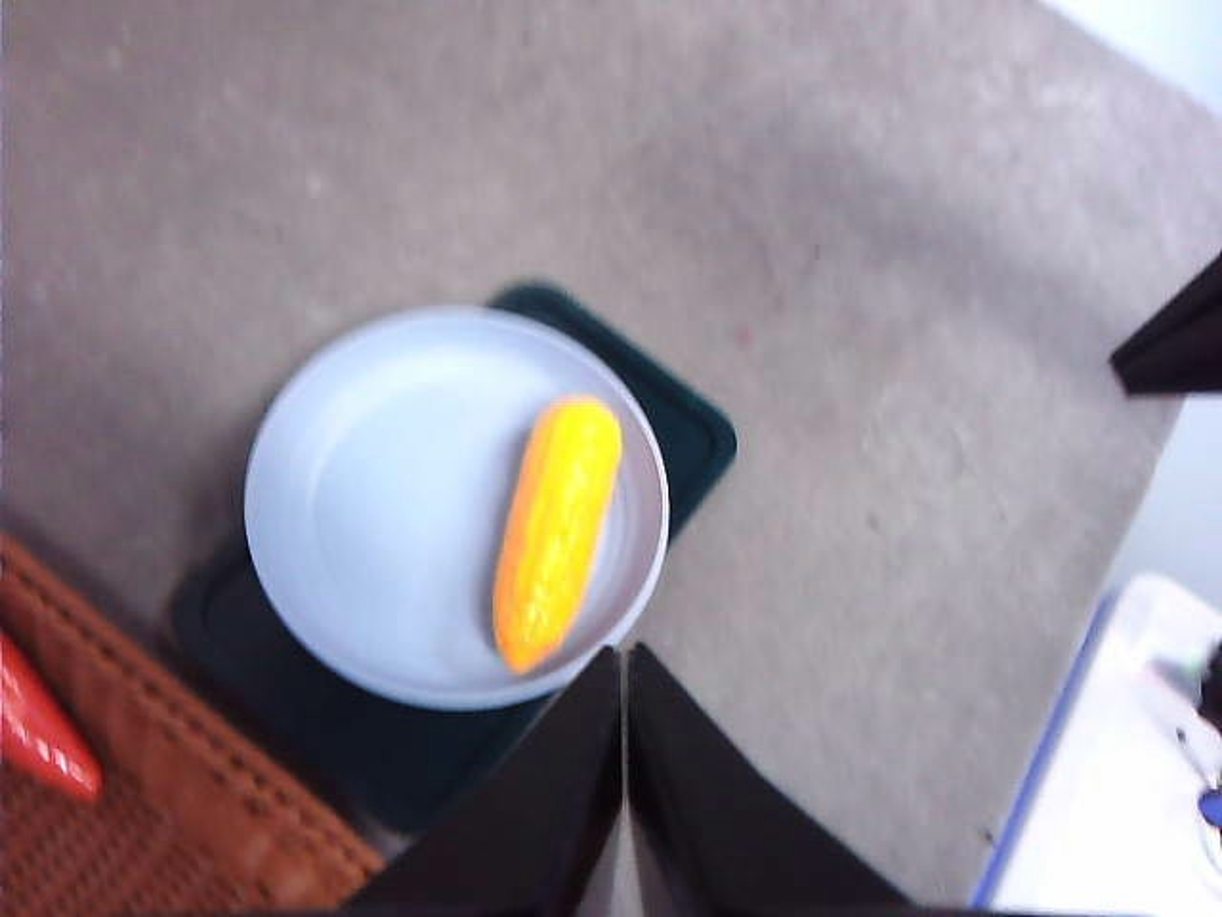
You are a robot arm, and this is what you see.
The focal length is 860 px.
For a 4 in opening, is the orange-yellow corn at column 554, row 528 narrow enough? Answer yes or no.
Yes.
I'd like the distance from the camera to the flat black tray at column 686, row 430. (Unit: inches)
About 19.6 in.
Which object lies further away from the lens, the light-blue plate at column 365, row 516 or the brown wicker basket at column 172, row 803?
The light-blue plate.
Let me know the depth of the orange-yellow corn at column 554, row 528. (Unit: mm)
About 419 mm.
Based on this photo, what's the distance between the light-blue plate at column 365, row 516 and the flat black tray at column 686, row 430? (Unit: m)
About 0.182 m.
